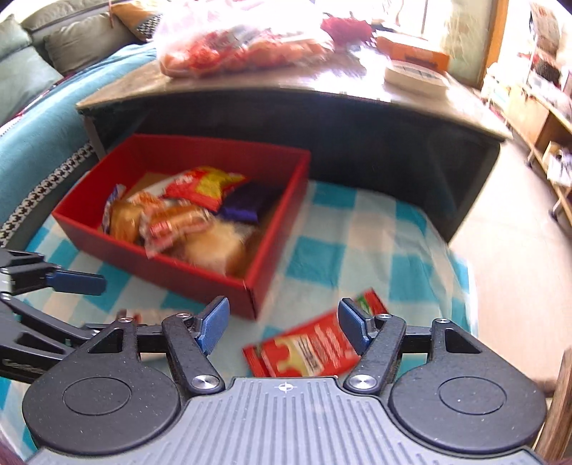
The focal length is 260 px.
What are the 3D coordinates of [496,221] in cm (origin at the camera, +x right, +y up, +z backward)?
(71.0, 6.7, -69.0)

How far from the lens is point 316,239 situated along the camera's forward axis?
30.0cm

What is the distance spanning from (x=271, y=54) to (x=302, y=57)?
5.3 cm

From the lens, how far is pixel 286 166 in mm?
315

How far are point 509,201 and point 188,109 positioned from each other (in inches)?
43.36

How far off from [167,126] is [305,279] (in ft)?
0.921

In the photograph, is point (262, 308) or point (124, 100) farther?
point (124, 100)

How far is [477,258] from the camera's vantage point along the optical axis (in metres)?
0.601

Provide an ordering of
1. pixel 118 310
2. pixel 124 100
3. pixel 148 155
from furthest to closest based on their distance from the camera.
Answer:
pixel 148 155 → pixel 124 100 → pixel 118 310

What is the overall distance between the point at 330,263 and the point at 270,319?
0.282ft

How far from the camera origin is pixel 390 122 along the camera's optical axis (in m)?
0.262

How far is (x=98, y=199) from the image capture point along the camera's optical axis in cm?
31.0

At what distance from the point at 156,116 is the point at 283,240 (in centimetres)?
25.4

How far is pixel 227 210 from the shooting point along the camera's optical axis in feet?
0.912

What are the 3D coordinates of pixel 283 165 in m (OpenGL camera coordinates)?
(-0.002, 0.092, -0.314)

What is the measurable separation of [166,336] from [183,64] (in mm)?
329

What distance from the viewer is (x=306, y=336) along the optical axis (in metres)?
0.223

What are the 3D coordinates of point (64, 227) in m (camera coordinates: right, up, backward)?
(-0.270, 0.017, -0.246)

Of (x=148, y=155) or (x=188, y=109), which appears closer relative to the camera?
(x=188, y=109)

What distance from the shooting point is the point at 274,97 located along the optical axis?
0.264 metres

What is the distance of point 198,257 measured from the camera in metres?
0.232

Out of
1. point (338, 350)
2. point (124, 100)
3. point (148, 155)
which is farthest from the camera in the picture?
point (148, 155)

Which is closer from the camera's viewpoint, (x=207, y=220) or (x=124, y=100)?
(x=207, y=220)
